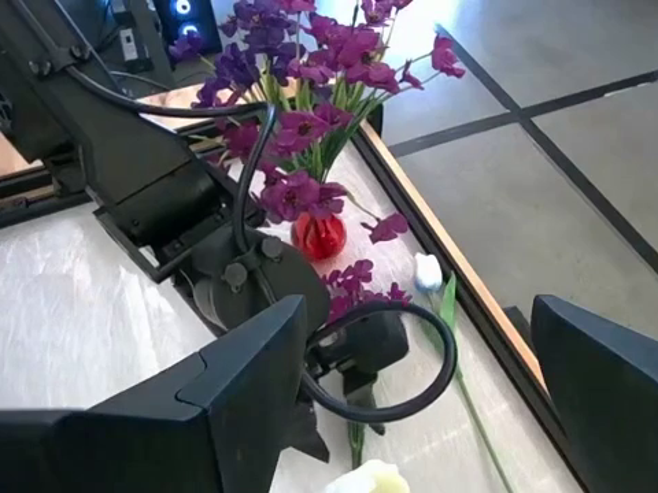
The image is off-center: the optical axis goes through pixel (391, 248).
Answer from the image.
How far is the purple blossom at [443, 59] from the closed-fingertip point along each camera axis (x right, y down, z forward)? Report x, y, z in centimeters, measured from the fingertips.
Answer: 4.0, -18.4, 29.2
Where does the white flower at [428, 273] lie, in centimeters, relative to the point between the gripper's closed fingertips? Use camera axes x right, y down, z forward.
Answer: 3.7, 1.7, 41.5
